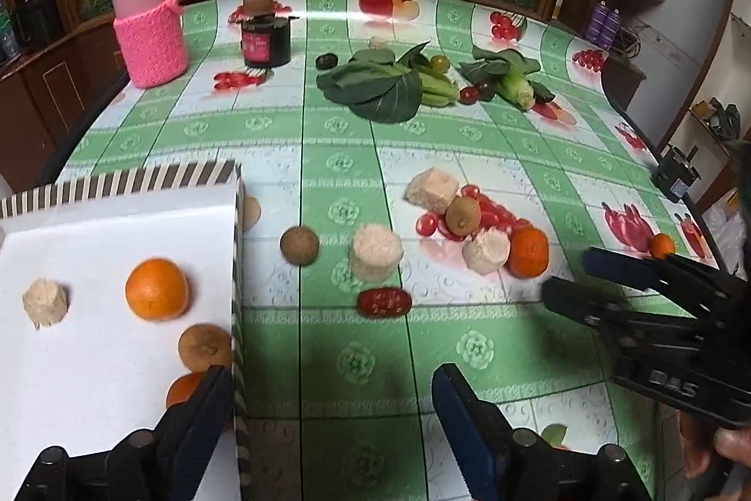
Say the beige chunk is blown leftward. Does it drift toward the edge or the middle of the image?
the edge

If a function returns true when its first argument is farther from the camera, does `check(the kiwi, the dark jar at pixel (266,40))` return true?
no

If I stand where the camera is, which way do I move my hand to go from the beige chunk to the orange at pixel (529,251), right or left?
right

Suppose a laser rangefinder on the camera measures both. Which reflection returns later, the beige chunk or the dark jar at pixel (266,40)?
the dark jar

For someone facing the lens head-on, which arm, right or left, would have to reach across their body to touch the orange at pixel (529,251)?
right

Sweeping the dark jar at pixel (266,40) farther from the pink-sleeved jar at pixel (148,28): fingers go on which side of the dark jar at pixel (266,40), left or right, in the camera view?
left

